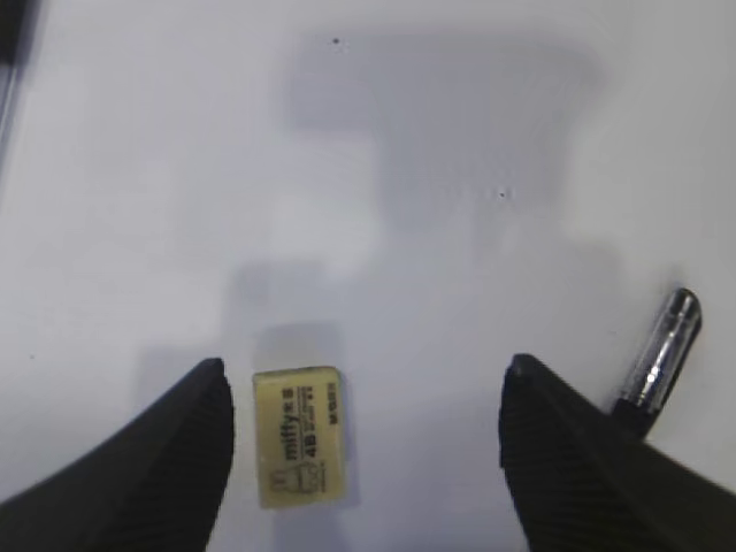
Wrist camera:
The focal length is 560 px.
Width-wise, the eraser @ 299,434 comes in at 2.2 cm.
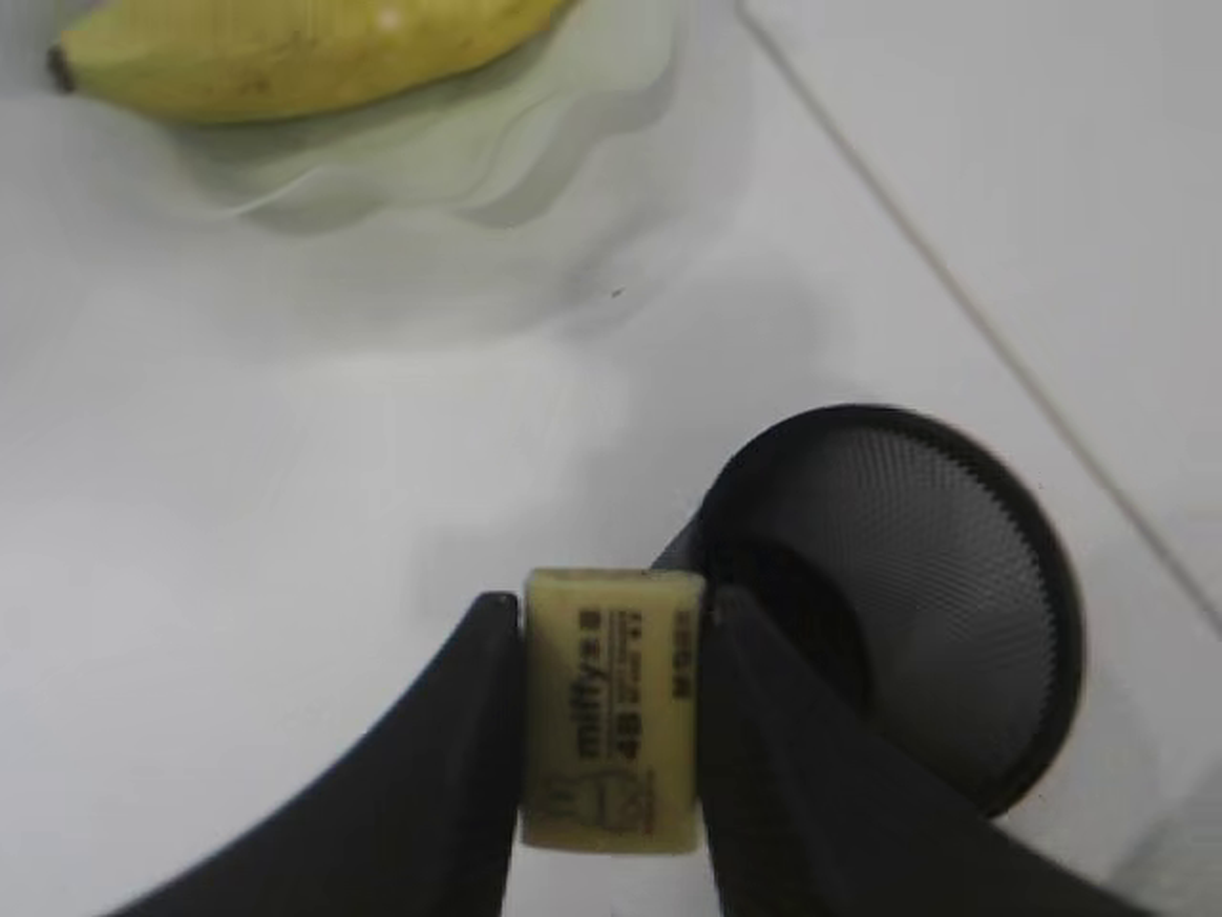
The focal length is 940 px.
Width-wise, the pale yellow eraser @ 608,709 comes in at 2.0 cm.
